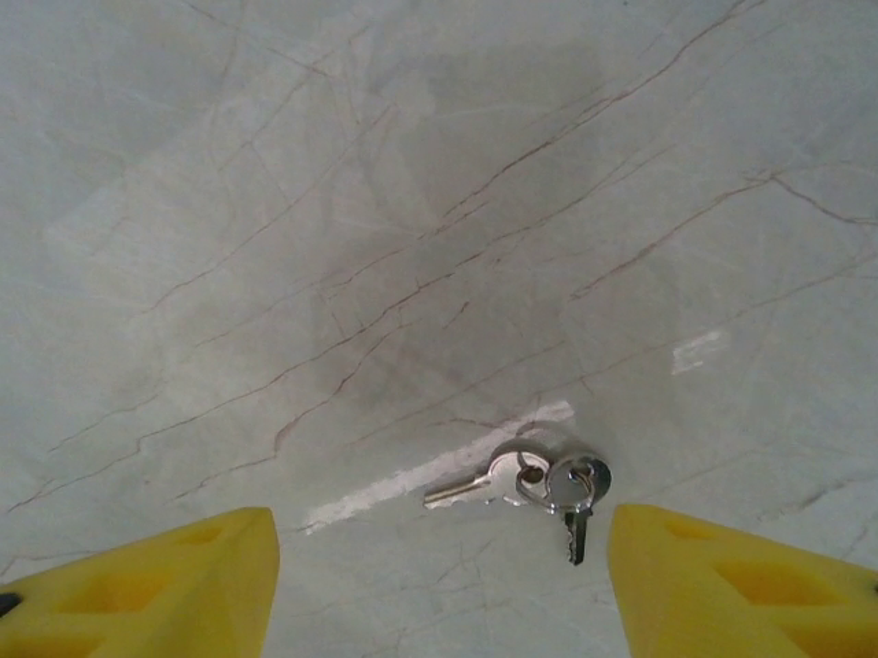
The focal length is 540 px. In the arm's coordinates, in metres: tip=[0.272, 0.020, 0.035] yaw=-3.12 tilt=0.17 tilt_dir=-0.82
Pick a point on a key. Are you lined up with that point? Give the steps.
Key: at (523, 462)
Where the gripper would land: (454, 450)
Gap right in the image ≈ 0.015 m
Gap up in the image ≈ -0.002 m
Image right, in the arm's axes = (cos(yaw), sin(yaw)) = (cos(-3.12), sin(-3.12)) = (-1.000, -0.022)
Image up, in the arm's axes = (-sin(yaw), cos(yaw)) = (0.022, -1.000)
Move = gap right × image right + gap up × image up = 0.015 × (-1.000, -0.022) + (-0.002) × (0.022, -1.000) = (-0.015, 0.002) m
New position = tip + move = (0.272, 0.020) + (-0.015, 0.002) = (0.257, 0.022) m
Length of the move = √((-0.015)² + 0.002²) = 0.015 m
Lined up (within 0.02 m)? 0.015 < 0.02, so yes
